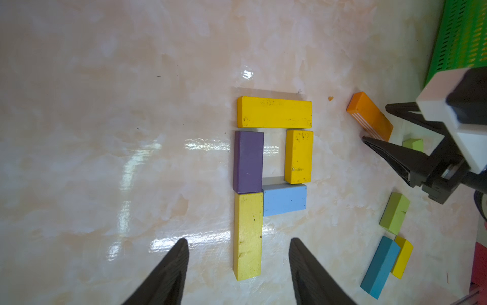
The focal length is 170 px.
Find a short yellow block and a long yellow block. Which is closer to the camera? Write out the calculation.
Short yellow block: pixel (298, 163), depth ≈ 20.1 cm
Long yellow block: pixel (262, 112), depth ≈ 17.9 cm
Depths: 17.9 < 20.1
Answer: long yellow block
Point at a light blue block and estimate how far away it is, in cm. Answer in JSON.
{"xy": [284, 196], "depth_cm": 19.7}
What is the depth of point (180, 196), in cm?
17.0
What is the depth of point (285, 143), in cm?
21.0
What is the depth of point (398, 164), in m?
0.218
